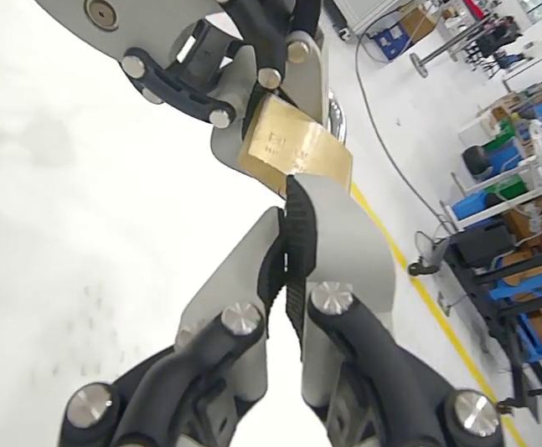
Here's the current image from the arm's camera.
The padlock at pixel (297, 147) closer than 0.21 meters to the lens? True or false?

True

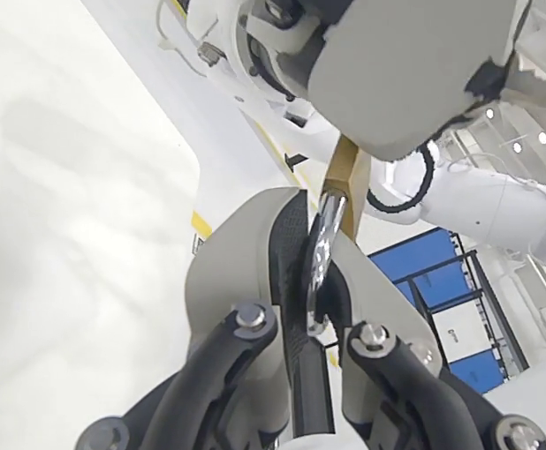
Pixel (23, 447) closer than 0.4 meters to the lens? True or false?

True

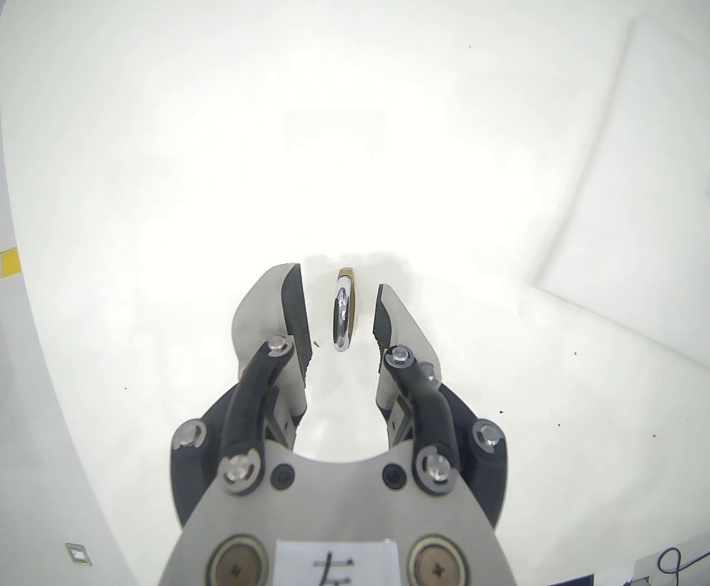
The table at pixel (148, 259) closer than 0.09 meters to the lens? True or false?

False

